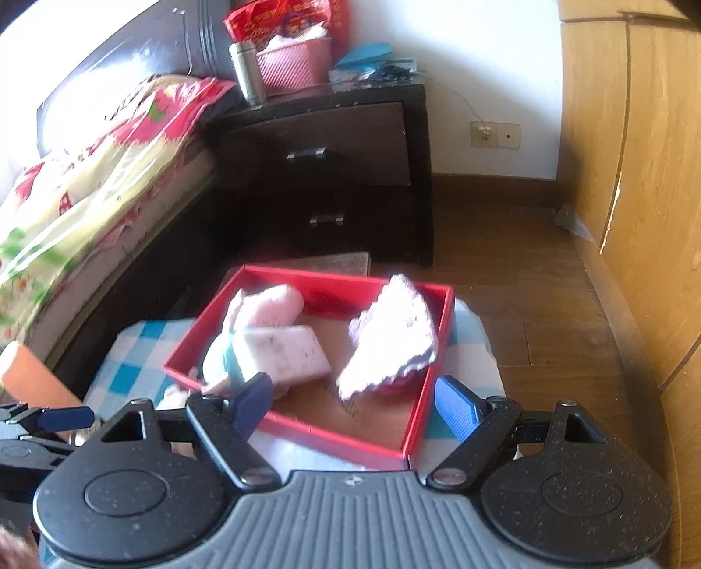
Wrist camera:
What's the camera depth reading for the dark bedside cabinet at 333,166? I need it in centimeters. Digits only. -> 69.6
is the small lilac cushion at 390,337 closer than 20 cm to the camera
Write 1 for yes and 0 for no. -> 0
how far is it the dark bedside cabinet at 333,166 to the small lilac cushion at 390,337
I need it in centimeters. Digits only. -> 52.9
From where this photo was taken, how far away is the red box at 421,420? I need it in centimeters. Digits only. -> 24.6
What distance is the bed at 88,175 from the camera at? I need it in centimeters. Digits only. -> 55.4
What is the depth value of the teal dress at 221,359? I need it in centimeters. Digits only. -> 30.6
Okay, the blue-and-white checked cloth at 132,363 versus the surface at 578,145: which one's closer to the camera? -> blue-and-white checked cloth at 132,363
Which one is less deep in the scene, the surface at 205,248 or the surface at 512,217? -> surface at 205,248
